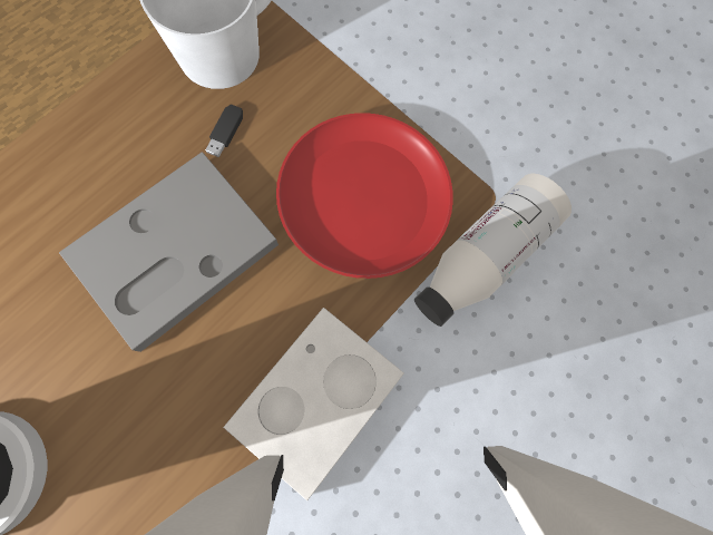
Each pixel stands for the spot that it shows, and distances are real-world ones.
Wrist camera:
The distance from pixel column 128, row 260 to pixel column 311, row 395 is 179 mm.
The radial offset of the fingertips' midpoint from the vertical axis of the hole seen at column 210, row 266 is 161 mm.
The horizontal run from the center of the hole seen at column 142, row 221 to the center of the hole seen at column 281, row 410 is 187 mm.
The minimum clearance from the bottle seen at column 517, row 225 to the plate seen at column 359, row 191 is 9 mm.
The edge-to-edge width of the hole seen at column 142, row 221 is 21 mm.
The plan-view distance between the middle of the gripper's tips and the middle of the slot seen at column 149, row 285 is 187 mm.
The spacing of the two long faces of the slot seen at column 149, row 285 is 24 mm.
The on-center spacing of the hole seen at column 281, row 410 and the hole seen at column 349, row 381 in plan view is 55 mm.
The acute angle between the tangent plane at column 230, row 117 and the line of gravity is 90 degrees.
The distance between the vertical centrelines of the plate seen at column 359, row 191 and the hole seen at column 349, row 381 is 154 mm.
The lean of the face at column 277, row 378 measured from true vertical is 90 degrees.
